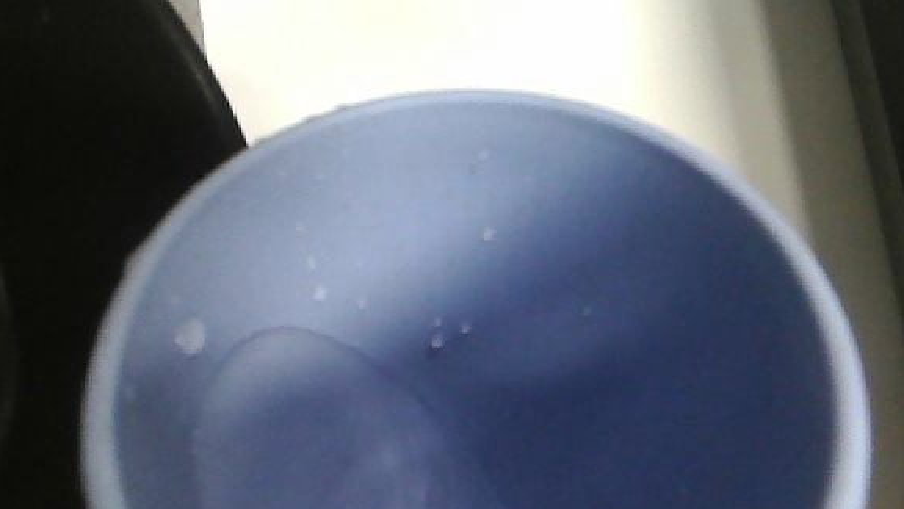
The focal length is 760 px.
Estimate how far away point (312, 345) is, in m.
0.116
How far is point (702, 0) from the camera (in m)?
0.344
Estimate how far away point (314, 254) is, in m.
0.122
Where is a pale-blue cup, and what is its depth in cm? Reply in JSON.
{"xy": [472, 371], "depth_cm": 13.2}
